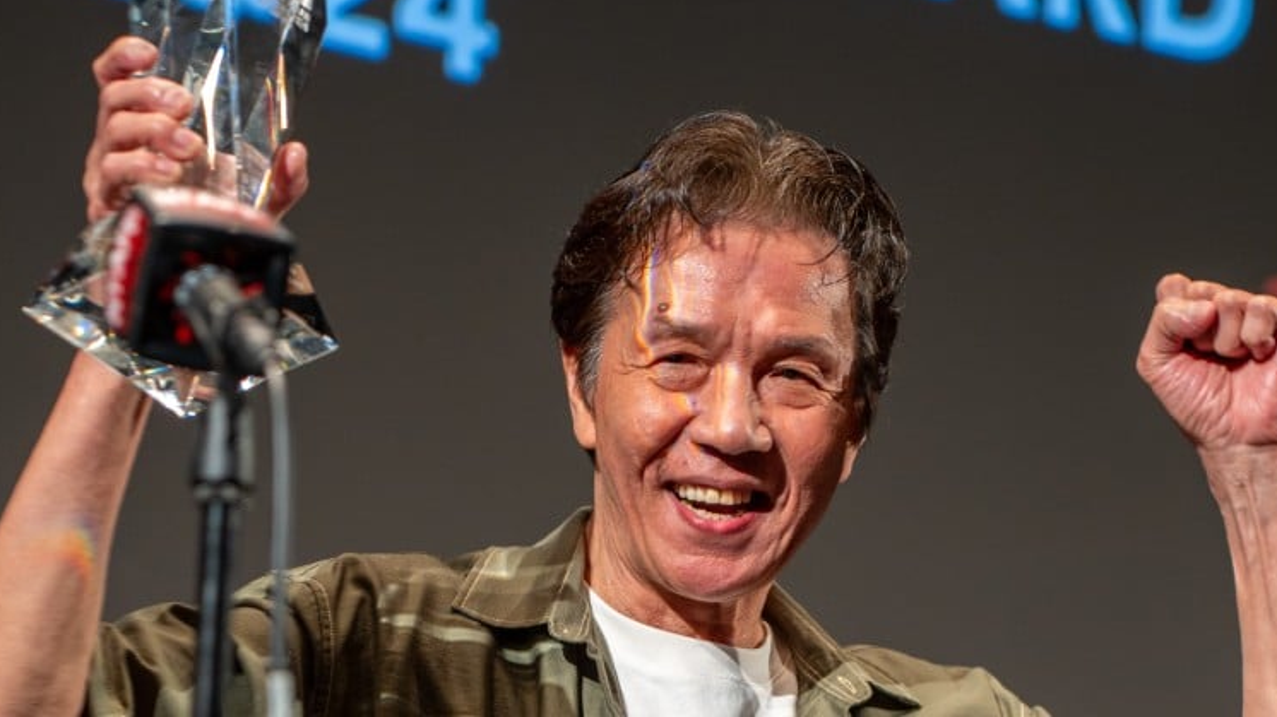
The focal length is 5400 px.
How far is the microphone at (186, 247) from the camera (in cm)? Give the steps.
Opposite edges: (102, 281), (289, 281)
True span parallel to the image plane ~ 7.7 cm
Span in the image = 289 - 102 = 187 px
Distance = focal length * true span / span in the image = 5400 * 7.7 / 187 = 222.4 cm
